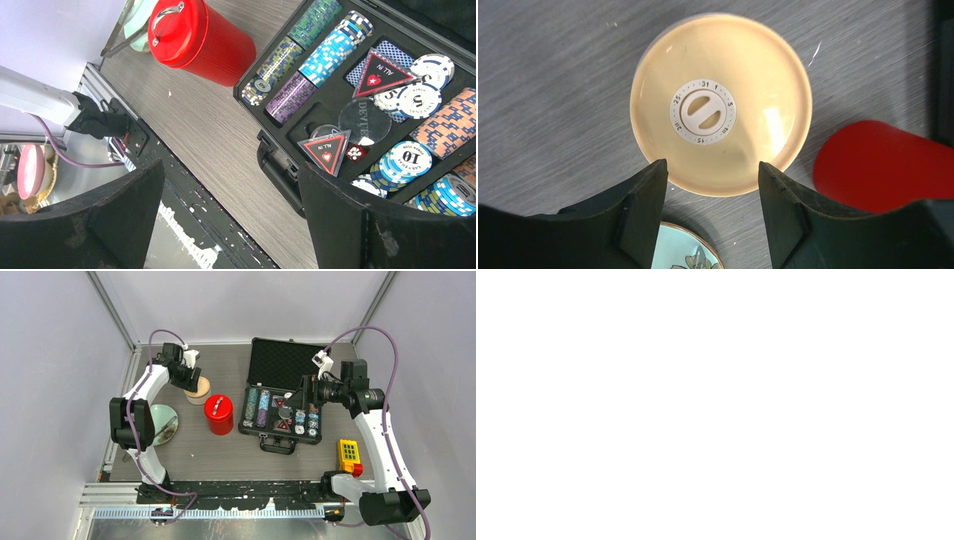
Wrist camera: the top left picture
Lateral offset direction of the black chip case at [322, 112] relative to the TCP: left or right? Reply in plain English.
For the black chip case at [322, 112], it's right.
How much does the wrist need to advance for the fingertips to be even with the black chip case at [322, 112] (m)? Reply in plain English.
About 0.157 m along the axis.
